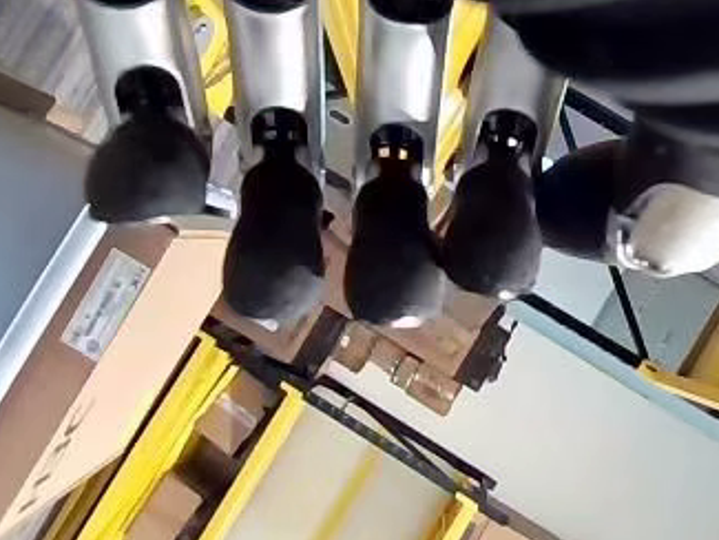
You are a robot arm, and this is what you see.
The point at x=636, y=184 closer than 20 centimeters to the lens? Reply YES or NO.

YES

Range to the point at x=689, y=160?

about 9 centimeters

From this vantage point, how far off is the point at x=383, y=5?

about 12 centimeters

